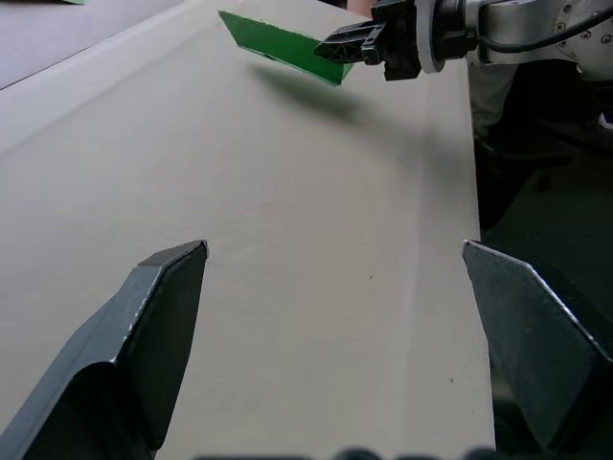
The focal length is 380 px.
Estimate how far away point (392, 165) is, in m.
0.338
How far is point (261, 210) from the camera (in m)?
0.266
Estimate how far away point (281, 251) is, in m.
0.244
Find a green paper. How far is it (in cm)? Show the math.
Location: (285, 47)
Endpoints: (276, 59), (288, 31)
Size in the image = sqrt((288 - 276)^2 + (59 - 31)^2) = 30 px
True size: about 3.0 cm
Distance from the camera = focal length * true size / size in the image = 380 * 3.0 / 30 = 38.0 cm
